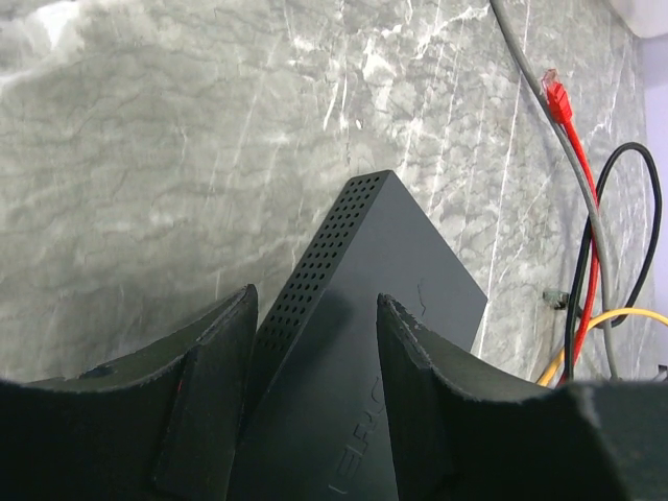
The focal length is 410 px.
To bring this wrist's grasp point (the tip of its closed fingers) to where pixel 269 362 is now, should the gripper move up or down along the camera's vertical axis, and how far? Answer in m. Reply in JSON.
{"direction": "down", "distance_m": 0.019}

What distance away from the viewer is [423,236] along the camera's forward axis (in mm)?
187

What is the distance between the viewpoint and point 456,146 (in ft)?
0.819

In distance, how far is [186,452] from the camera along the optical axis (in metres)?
0.081

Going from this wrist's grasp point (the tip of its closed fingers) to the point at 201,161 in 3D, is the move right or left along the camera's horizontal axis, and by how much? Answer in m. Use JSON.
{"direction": "left", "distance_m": 0.040}

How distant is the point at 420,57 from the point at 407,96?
0.028m

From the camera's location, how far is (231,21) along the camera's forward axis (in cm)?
15.2

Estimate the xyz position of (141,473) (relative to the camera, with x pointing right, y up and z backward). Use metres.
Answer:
(-0.031, -0.036, -0.066)

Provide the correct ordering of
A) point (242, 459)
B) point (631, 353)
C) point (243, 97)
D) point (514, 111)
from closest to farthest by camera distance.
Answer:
point (242, 459) → point (243, 97) → point (514, 111) → point (631, 353)

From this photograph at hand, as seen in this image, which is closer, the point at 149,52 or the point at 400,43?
the point at 149,52

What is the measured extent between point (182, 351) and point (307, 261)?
8.2 cm

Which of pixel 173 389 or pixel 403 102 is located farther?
pixel 403 102

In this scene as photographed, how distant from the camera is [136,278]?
12.8 cm

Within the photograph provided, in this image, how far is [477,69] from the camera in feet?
0.885

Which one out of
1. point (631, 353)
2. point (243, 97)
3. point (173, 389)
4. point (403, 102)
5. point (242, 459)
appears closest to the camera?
point (173, 389)

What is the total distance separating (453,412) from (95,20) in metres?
0.144

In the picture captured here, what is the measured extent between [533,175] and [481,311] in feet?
0.534

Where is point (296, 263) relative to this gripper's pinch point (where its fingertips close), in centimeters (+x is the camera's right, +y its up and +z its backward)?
(-0.9, 1.3, -1.9)

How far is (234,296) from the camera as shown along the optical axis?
0.134m

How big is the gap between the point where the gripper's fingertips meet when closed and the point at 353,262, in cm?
2.2

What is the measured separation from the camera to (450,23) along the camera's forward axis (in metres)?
0.250

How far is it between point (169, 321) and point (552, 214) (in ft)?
1.064

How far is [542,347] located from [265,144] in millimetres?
278

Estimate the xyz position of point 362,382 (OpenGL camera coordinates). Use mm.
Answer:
(12, -50, -157)

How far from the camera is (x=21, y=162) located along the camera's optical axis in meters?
0.110

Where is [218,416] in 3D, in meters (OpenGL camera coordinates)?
(-0.029, -0.041, -0.102)
